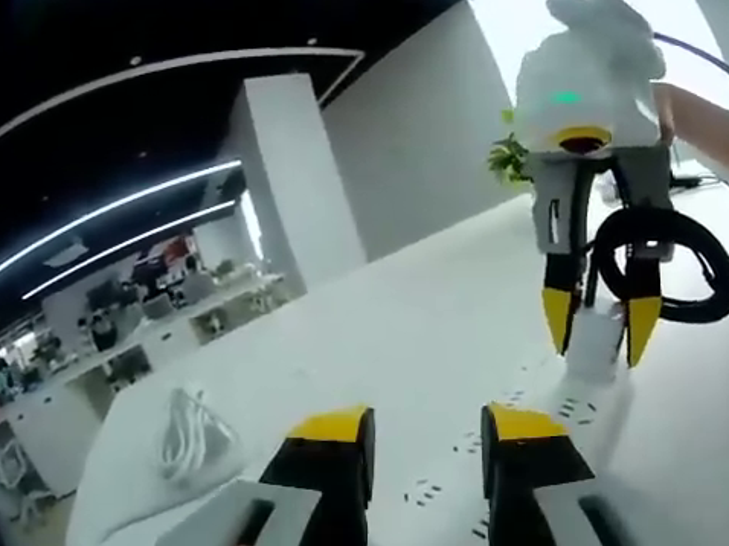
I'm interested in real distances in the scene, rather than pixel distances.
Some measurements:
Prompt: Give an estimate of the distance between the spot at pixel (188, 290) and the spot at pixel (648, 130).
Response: 423.0 centimeters

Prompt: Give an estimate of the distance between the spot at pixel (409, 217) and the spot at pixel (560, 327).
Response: 311.9 centimeters

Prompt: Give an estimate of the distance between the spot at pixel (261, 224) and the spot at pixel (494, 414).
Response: 306.7 centimeters

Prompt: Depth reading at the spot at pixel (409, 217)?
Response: 321.9 centimeters

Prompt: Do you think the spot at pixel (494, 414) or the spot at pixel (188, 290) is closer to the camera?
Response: The spot at pixel (494, 414)

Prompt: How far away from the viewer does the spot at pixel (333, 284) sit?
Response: 105.6 centimeters

